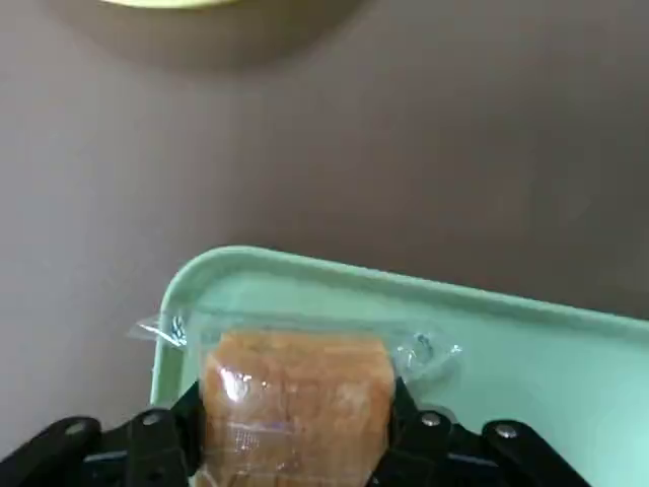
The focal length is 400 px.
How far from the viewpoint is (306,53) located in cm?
15.9

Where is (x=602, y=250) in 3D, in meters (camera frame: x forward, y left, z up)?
(0.164, -0.116, 0.000)

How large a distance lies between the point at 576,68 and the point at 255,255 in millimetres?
149

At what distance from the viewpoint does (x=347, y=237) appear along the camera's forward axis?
16.9cm

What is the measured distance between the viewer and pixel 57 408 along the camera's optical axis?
18.8cm

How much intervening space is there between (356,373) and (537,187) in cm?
11.0

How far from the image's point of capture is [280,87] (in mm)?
162

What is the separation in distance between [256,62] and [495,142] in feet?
0.339

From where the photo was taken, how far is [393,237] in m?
0.168

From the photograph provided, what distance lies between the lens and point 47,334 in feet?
0.599

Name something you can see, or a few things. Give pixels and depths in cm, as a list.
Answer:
- bread pack [297, 400]: 11.5 cm

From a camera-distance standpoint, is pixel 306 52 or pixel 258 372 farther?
pixel 306 52

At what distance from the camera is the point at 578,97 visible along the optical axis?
0.512ft

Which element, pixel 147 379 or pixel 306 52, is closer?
pixel 306 52

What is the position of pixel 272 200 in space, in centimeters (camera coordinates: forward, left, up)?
(16.9, 2.3, 2.1)

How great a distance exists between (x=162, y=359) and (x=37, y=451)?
0.081 meters

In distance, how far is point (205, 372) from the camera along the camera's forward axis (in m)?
0.121

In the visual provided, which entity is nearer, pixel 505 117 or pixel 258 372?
pixel 258 372
